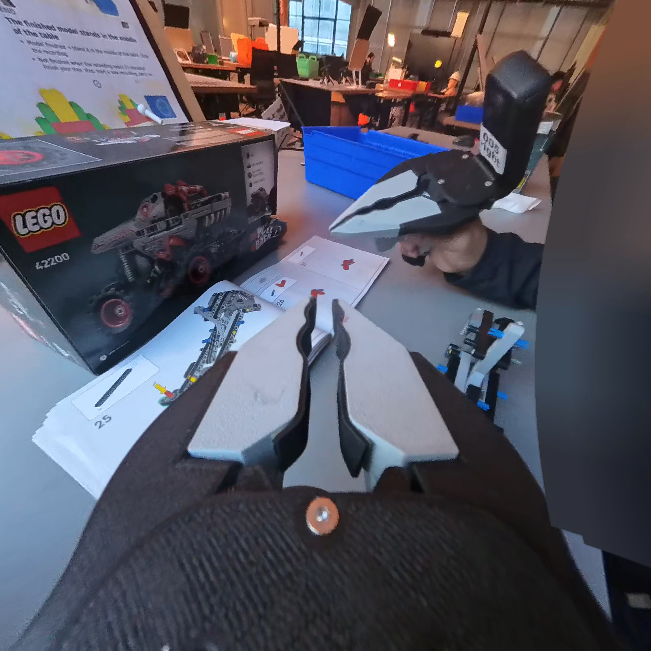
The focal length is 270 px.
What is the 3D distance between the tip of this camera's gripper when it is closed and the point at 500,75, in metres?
0.209

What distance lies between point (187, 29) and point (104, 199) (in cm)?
490.2

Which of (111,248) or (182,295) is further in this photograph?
(182,295)

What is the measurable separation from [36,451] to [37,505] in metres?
0.036

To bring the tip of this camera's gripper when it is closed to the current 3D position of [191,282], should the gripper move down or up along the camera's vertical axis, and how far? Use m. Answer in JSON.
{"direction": "up", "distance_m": 0.028}

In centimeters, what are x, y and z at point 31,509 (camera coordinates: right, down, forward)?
(-16.8, 10.5, 15.6)

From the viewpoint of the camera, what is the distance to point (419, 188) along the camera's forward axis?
27.8 centimetres

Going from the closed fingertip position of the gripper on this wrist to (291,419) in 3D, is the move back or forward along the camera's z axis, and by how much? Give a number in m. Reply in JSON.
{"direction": "back", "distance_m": 0.080}

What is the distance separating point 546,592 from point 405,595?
22 millimetres

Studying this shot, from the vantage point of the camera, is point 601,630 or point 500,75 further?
point 500,75

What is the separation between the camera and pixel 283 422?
0.071 metres

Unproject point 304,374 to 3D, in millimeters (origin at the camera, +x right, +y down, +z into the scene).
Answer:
(-7, 15, 87)

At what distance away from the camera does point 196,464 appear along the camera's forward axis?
0.062 m

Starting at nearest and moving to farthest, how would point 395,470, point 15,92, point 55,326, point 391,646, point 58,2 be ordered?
1. point 391,646
2. point 395,470
3. point 55,326
4. point 15,92
5. point 58,2

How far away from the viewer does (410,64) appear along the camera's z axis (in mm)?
4997

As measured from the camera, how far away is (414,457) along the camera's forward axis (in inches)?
2.50

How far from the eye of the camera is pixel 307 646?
37mm

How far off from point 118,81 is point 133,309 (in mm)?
271

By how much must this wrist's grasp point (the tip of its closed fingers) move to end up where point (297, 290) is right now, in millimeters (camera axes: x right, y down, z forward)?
(-33, -27, 171)

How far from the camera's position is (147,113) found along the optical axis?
315 mm

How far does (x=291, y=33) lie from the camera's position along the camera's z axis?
4635 mm

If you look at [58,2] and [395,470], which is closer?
[395,470]

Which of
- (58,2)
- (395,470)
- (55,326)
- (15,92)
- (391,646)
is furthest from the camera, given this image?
(58,2)

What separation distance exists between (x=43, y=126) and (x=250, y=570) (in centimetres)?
38.6

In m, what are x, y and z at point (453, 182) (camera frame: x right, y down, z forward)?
(0.121, -0.136, 0.259)

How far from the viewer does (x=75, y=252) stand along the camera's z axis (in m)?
0.175

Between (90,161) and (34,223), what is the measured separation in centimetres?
5.5
